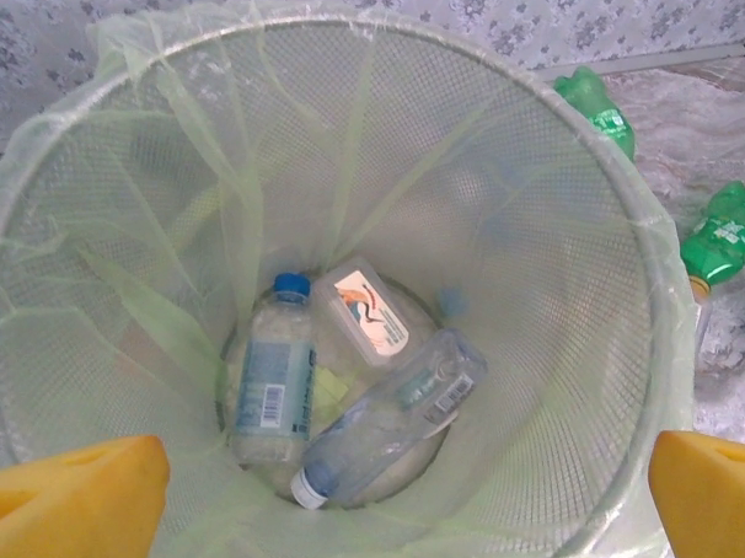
Euclidean distance to the white label located at 375,318 from fingertips = 31.3 cm.
the blue-capped bottle located at 274,398 distance (gripper tips) = 30.3 cm.
left or right the blue cap located at 288,282 = Left.
the blue cap located at 288,282 range from camera = 43.3 cm.
